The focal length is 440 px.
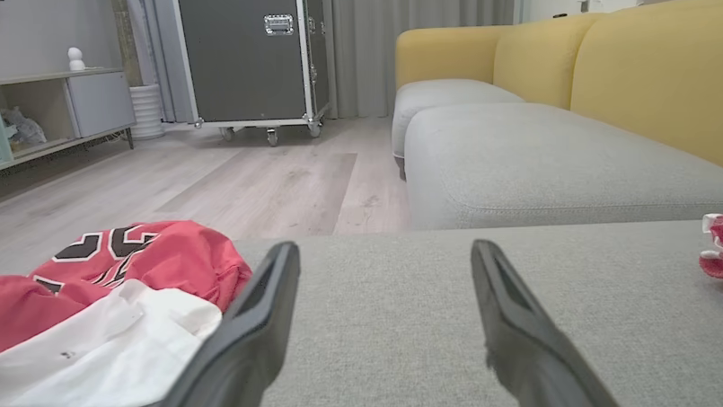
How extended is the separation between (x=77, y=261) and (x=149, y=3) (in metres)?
3.741

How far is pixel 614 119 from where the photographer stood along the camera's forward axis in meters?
1.303

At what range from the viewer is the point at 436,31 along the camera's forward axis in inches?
110.72

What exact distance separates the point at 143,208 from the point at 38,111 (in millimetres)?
1136

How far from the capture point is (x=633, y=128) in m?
1.187

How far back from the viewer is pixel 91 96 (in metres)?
2.478

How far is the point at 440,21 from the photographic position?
3.553 meters

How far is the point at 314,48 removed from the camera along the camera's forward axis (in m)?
2.867

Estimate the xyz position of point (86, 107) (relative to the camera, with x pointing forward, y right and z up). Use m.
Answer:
(2.436, -1.485, 0.520)

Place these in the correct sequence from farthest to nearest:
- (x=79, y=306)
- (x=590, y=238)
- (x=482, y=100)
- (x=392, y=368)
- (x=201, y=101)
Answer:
(x=201, y=101)
(x=482, y=100)
(x=590, y=238)
(x=79, y=306)
(x=392, y=368)

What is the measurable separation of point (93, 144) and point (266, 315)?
11.428ft

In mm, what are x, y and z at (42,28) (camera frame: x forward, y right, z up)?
(2577, -1827, 1006)

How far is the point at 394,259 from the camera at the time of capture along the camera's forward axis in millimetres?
417

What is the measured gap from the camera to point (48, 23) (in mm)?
2630

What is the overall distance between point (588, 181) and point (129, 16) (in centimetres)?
340.1

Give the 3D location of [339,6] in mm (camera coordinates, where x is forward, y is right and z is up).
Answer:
(3554, -168, 1567)

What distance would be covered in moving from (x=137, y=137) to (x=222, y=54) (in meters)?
1.016

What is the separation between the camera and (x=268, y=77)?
2636mm

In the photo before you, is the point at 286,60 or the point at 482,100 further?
the point at 286,60

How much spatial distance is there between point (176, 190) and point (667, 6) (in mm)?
1923

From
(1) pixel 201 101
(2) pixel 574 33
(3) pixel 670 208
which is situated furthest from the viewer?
(1) pixel 201 101

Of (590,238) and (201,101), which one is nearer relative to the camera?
(590,238)

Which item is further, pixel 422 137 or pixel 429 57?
pixel 429 57
